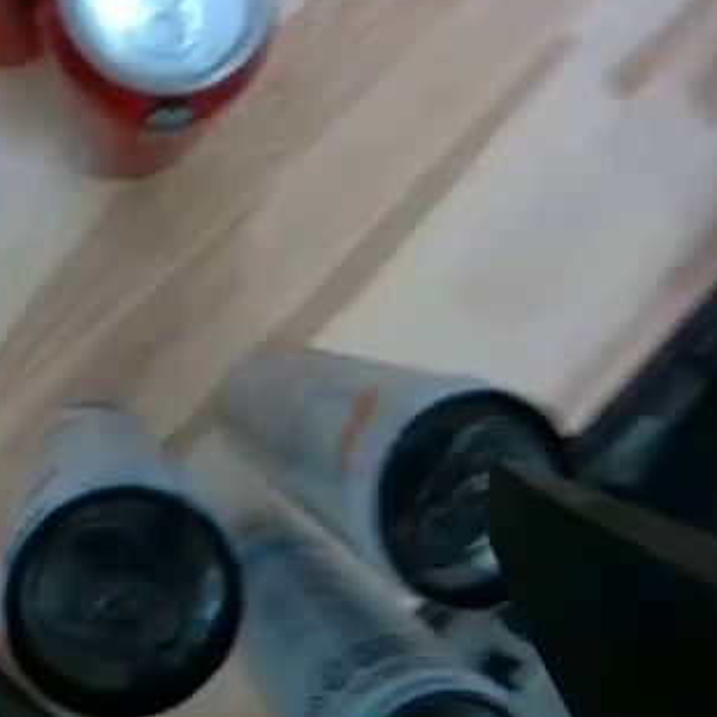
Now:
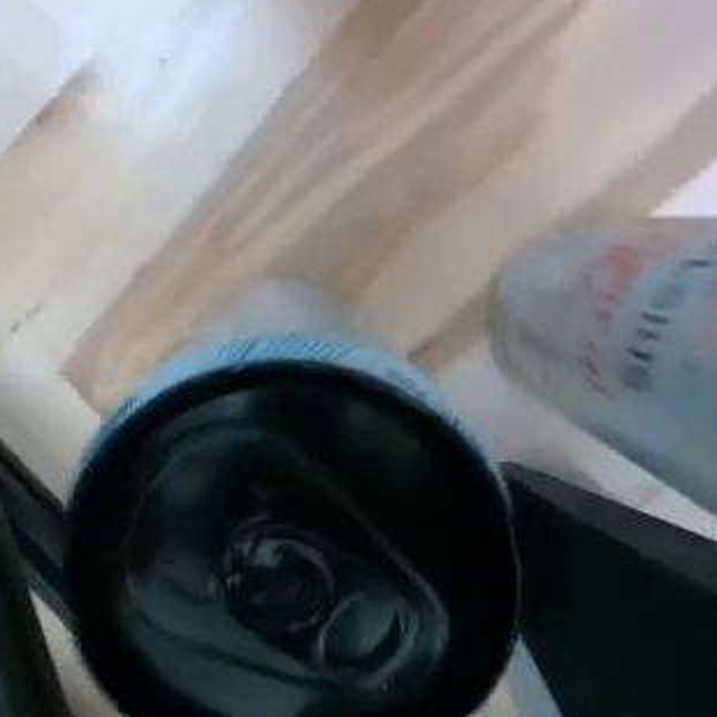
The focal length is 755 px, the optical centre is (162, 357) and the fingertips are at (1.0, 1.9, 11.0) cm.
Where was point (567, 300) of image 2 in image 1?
[262, 405]
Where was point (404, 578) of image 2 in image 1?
[183, 597]
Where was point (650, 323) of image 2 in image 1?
[292, 427]
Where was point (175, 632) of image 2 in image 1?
[67, 640]
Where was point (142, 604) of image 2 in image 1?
[48, 626]
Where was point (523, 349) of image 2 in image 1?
[242, 436]
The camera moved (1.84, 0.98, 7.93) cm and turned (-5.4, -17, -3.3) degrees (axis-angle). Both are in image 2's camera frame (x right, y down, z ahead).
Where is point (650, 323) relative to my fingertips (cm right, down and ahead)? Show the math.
In image 1: (292, 427)
Lens distortion: small
With the camera's turn undone = (292, 427) rotated by (5.4, 17, 3.3) degrees = (539, 374)
Disparity in x = 539 - 650 = -111 px
Pixels from centre = 539 - 162 = 377 px
Depth = (focal length * move right - pixels from centre * move ahead) / disparity = (755 * 1.84 - 377 * 7.93) / (-111) = (1389.2 - 2989.61) / (-111) = -1600.41 / (-111) = 14.4 cm
Right of the camera = (x - centre x) * depth / focal length = (650 - 162) * 14.4 / 755 = 9.3 cm
Down from the camera = (y - centre y) * depth / focal length = (323 - 357) * 14.4 / 755 = -0.6 cm
From the fingertips = (right, down, depth) - fingertips = (9.3, -0.6, 14.4) - (1.0, 1.9, 11.0) = (8.3, -2.5, 3.4) cm
Between the fingers? no
